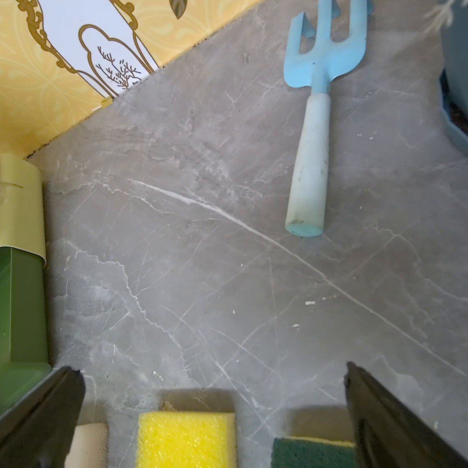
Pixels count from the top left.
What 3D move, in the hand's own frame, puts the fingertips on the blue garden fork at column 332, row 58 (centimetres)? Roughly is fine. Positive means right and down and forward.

10, -10, 19

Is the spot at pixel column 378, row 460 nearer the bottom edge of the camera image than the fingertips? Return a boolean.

True

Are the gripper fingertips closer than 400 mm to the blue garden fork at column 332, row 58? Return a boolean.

True

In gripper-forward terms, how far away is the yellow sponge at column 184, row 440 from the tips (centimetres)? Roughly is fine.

4

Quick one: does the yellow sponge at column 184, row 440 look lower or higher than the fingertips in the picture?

Lower

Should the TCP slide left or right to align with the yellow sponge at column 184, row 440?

left

